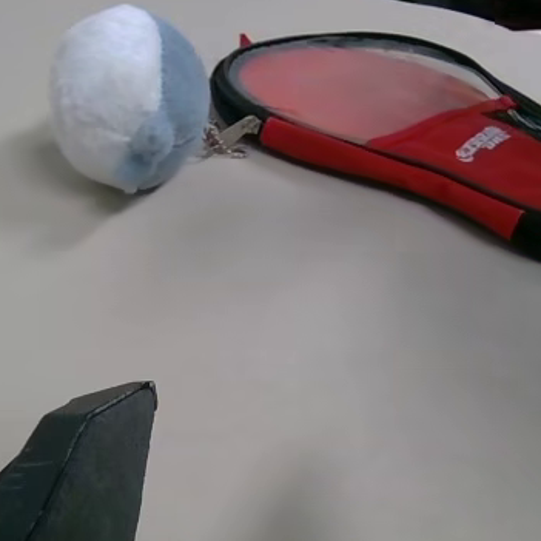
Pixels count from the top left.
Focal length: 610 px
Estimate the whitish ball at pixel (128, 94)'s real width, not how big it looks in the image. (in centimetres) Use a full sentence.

Side to side, the width of the whitish ball at pixel (128, 94) is about 6.7 cm.

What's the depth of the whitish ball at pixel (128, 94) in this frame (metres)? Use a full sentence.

The distance between the lens and the whitish ball at pixel (128, 94) is 0.228 m.

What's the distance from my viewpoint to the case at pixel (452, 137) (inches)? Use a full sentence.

Measured from the camera, the case at pixel (452, 137) is 12.1 in away.

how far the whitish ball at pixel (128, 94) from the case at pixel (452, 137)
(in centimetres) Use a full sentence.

In the real scene, the whitish ball at pixel (128, 94) and the case at pixel (452, 137) are separated by 16.4 cm, point to point.

